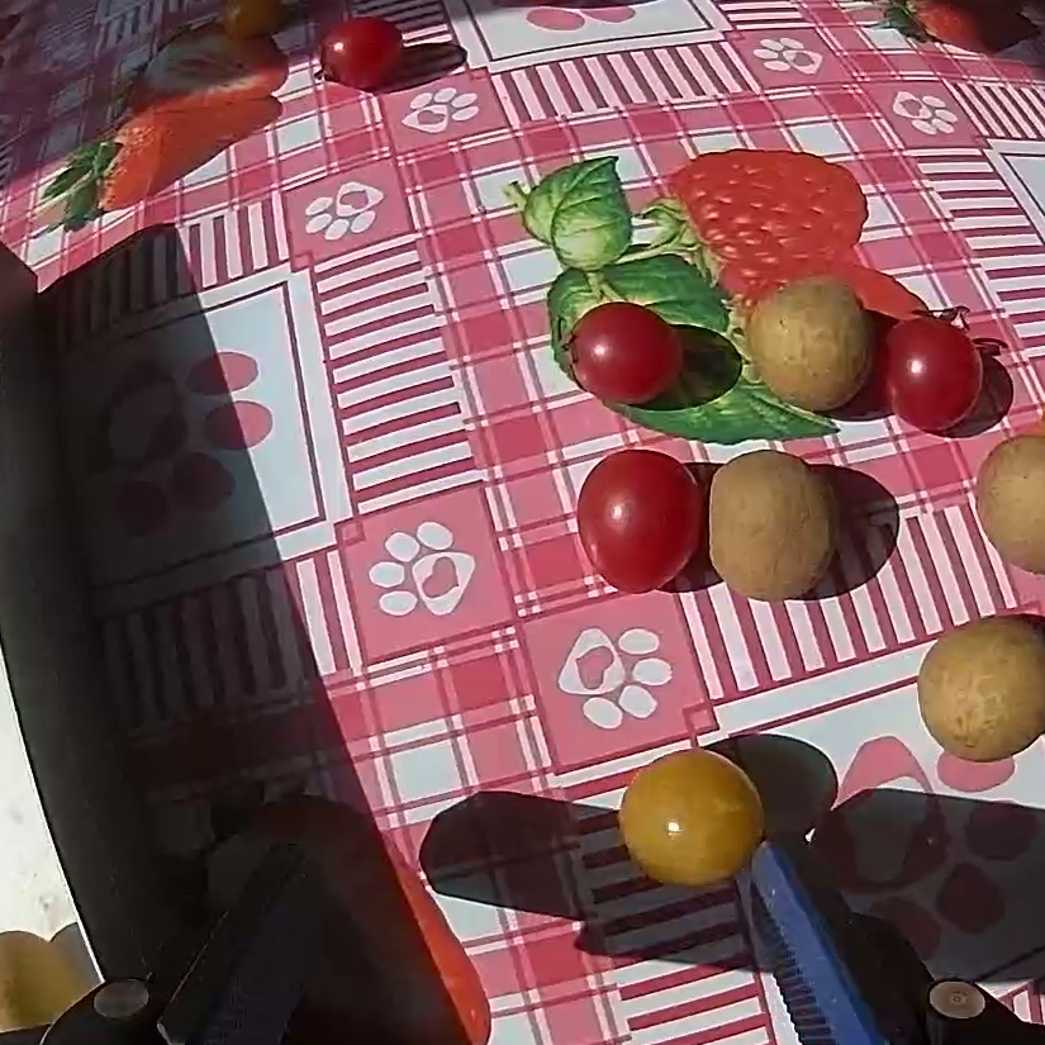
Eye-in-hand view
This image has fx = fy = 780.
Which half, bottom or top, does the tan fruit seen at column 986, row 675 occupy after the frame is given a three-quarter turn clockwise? top
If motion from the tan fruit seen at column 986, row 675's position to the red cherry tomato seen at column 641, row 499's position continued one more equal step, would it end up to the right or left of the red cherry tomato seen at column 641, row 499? left
